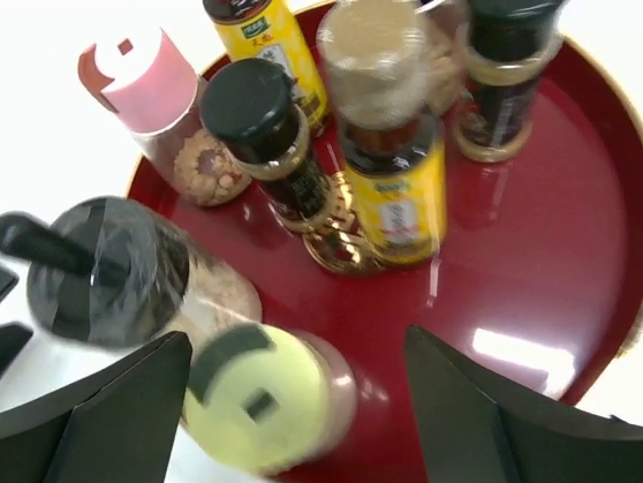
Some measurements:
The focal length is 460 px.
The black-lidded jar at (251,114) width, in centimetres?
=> Best guess: 3.7 cm.
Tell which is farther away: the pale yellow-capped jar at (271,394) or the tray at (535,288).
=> The tray is more distant.
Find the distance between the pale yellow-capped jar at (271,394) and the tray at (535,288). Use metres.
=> I get 0.155 m.
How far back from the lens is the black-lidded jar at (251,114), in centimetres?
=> 18.3 cm.
